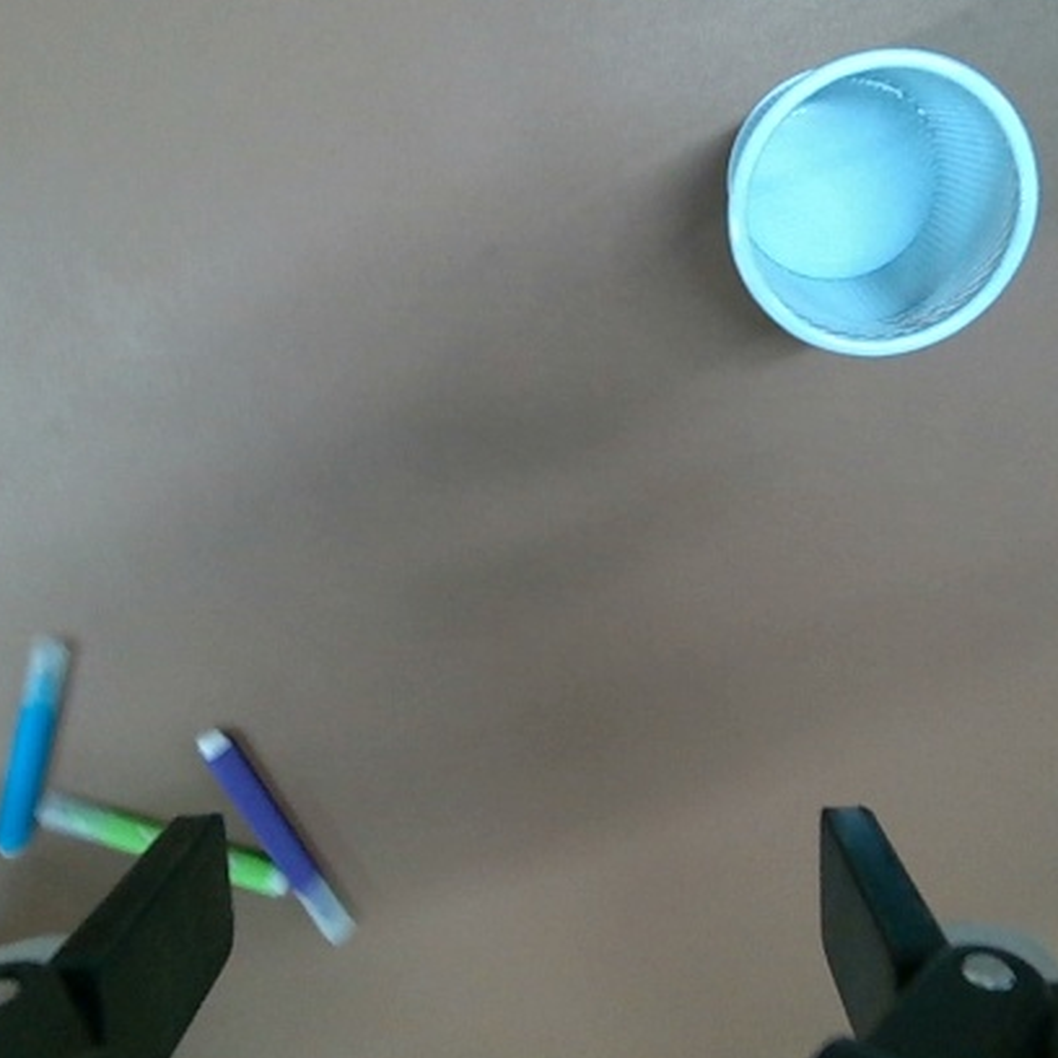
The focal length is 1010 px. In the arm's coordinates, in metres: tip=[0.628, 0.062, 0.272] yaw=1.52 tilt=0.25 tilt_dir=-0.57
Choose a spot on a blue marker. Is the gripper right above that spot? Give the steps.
Blue marker: at (47, 665)
Spot straight below the gripper: (640, 390)
Offset right in the picture ≈ -0.293 m
Offset up in the picture ≈ -0.143 m
Picture right, in the arm's axes = (cos(yaw), sin(yaw)) = (cos(1.52), sin(1.52)) = (0.051, 0.999)
Picture up, in the arm's axes = (-sin(yaw), cos(yaw)) = (-0.999, 0.051)
Move = offset right * picture right + offset up * picture up = -0.293 * (0.051, 0.999) + (-0.143) * (-0.999, 0.051) = (0.128, -0.300) m
Target = tip + move = (0.628, 0.062) + (0.128, -0.300) = (0.756, -0.238) m
Length of the move = sqrt(0.128^2 + (-0.300)^2) = 0.326 m
Lined up (within 0.02 m)? 0.326 >= 0.02, so no
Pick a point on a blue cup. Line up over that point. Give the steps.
Blue cup: at (882, 172)
Spot straight below the gripper: (640, 390)
Offset right in the picture ≈ 0.092 m
Offset up in the picture ≈ 0.089 m
Picture right, in the arm's axes = (cos(yaw), sin(yaw)) = (cos(1.52), sin(1.52)) = (0.051, 0.999)
Picture up, in the arm's axes = (-sin(yaw), cos(yaw)) = (-0.999, 0.051)
Move = offset right * picture right + offset up * picture up = 0.092 * (0.051, 0.999) + 0.089 * (-0.999, 0.051) = (-0.084, 0.096) m
Target = tip + move = (0.628, 0.062) + (-0.084, 0.096) = (0.544, 0.158) m
Length of the move = sqrt((-0.084)^2 + 0.096^2) = 0.128 m
Lined up to begin with (within 0.02 m)? 0.128 >= 0.02, so no
